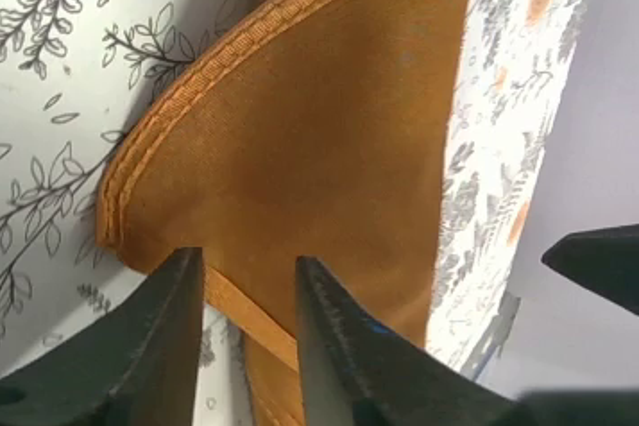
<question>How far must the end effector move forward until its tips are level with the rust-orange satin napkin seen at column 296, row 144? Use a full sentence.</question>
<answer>The approach-axis offset between the TCP and the rust-orange satin napkin seen at column 296, row 144 is 2.0 cm.</answer>
